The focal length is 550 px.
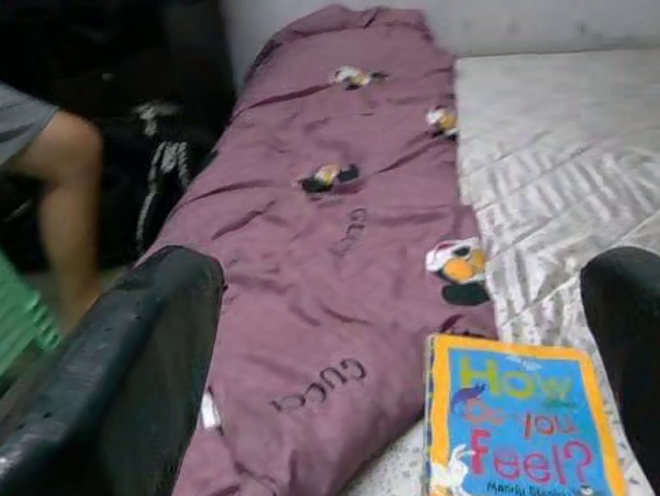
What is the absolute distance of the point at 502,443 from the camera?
458mm

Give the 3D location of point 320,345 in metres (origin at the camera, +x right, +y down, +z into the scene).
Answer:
(-0.008, 0.090, 0.519)

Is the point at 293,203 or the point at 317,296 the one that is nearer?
the point at 317,296

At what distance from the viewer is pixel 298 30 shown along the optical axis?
4.486 ft

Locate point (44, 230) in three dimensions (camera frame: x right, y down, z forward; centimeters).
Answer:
(-52.5, -3.2, 105.5)

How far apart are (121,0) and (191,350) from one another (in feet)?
3.831

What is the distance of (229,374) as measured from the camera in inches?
20.23

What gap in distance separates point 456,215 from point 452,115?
361 mm

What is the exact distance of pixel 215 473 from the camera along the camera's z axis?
0.428 metres

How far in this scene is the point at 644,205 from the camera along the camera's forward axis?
0.749m

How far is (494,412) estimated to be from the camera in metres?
0.482

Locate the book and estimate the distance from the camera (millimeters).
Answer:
(523, 431), 466 millimeters

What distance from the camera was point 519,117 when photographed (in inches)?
41.29

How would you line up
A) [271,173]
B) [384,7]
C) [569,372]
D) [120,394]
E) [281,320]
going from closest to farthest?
[120,394]
[569,372]
[281,320]
[271,173]
[384,7]

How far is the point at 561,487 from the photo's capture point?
1.397ft

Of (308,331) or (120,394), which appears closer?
(120,394)

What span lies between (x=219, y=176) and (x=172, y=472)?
872 mm

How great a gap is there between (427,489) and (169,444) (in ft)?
1.308
